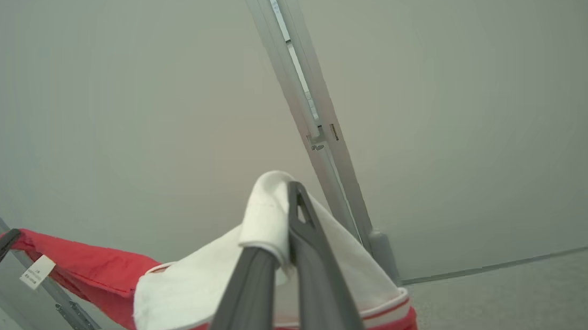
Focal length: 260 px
Give me the direct distance from the spot at pixel (x=435, y=162) to the metal rail at (x=305, y=107). Measure in centimeters. No need to be exact. Answer in JSON. Answer: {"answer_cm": 27}
Depth of the metal rail at (x=305, y=107) from the viewer in centimeters? No need to be exact. Answer in JSON. Answer: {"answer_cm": 50}
Which of the spot at pixel (x=64, y=172) and the spot at pixel (x=399, y=185) is at the greater distance from the camera? Answer in JSON. Answer: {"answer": "spot at pixel (x=64, y=172)"}
Can you measure the spot at pixel (x=491, y=47) to the spot at pixel (x=42, y=160) in centimeters? No need to be exact. Answer in JSON. Answer: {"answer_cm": 99}
How much distance separates the camera from the spot at pixel (x=491, y=47) in centimeters? No need to be exact. Answer in JSON. Answer: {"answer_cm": 43}
